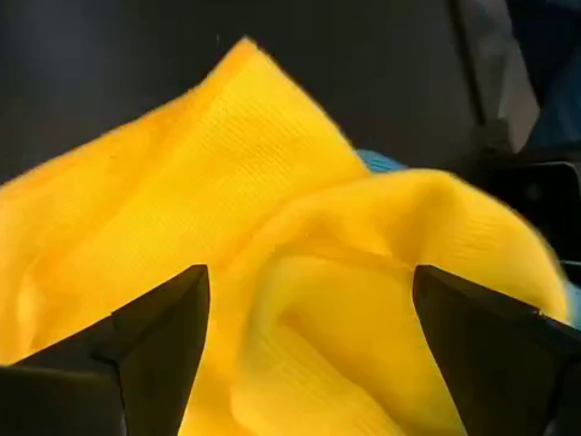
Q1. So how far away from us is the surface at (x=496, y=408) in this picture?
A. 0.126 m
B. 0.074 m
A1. B.

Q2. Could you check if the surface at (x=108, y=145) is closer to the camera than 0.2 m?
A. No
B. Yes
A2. B.

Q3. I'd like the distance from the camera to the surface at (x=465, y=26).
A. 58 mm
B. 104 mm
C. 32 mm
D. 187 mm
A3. D.

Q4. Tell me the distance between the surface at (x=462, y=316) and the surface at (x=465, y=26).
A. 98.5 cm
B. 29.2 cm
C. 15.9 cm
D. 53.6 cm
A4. C.

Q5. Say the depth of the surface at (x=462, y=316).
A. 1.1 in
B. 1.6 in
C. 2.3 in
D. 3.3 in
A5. D.

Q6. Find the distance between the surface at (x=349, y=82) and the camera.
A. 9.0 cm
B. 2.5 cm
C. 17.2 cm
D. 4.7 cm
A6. C.

